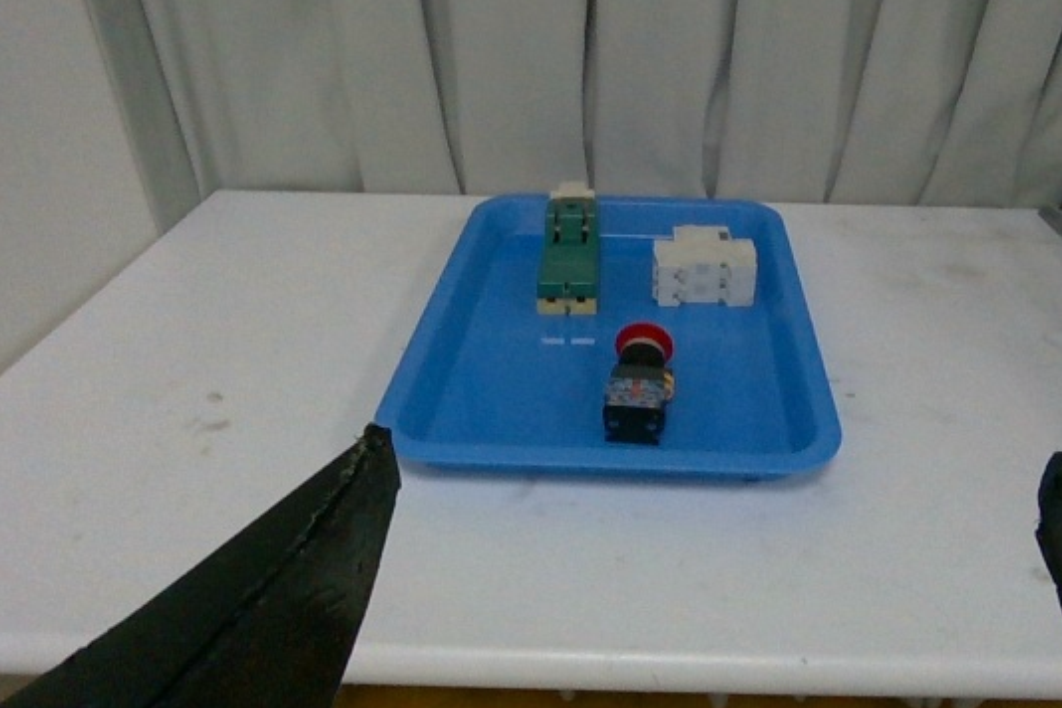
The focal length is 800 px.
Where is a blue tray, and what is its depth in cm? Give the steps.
Location: (494, 366)
Endpoints: (419, 326), (818, 346)
Span in pixels = √((818 − 419)² + (346 − 326)²) = 400 px
True span ≈ 26.4 cm
Depth = focal length × true span ÷ span in pixels = 800 × 26.4 ÷ 400 = 52.8 cm
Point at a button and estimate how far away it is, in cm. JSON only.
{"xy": [639, 380], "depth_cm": 48.3}
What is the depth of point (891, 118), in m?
0.71
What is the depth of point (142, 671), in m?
0.06
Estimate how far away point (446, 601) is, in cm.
38.8
